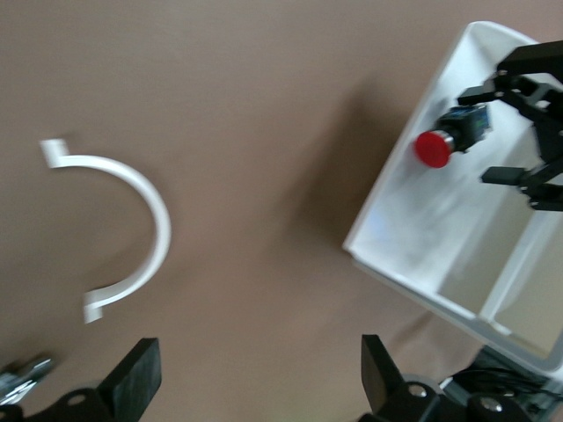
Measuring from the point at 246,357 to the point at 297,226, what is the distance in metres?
0.208

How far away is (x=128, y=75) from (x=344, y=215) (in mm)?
330

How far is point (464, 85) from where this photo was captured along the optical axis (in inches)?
14.92

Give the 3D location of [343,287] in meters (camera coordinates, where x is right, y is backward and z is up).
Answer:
(0.095, -0.547, -0.116)

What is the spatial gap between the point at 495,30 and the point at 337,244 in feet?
1.057

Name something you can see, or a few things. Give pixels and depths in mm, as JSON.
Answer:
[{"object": "button", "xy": [434, 148], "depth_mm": 362}, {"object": "drawer", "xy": [422, 247], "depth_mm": 439}]

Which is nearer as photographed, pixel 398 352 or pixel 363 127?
pixel 363 127

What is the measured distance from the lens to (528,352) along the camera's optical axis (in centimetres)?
33.9

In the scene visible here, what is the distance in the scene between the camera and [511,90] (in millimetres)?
339

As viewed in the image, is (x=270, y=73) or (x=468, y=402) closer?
(x=468, y=402)

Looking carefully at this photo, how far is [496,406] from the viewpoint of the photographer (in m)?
0.092

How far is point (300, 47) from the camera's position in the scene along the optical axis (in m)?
0.409

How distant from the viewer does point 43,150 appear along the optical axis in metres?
0.324

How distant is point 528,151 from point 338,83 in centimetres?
25.4

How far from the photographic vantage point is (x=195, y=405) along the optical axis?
482 millimetres

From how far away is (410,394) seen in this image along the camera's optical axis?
102 mm

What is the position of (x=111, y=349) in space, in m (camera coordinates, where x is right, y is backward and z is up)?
(-0.207, -0.405, -0.161)
